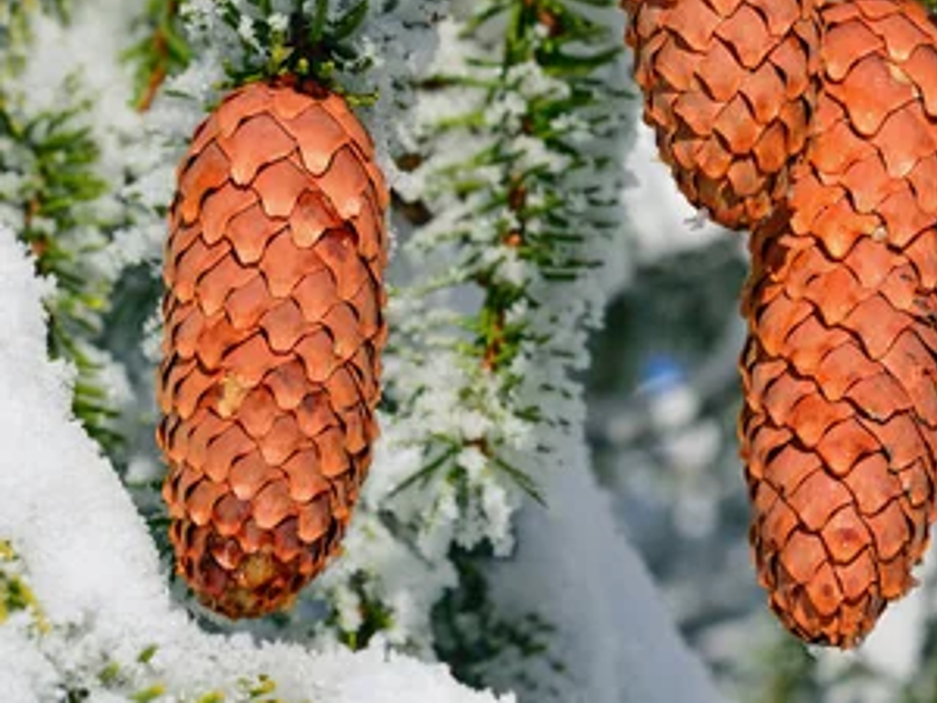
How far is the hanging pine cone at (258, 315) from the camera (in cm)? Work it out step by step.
Endpoints: (285, 77), (258, 618)
Real span ~ 10.9 cm
Span in pixels = sqrt((285 - 258)**2 + (618 - 77)**2) = 542 px
Focal length ~ 5590 px
Depth = focal length * real span / span in pixels = 5590 * 10.9 / 542 = 112.4 cm
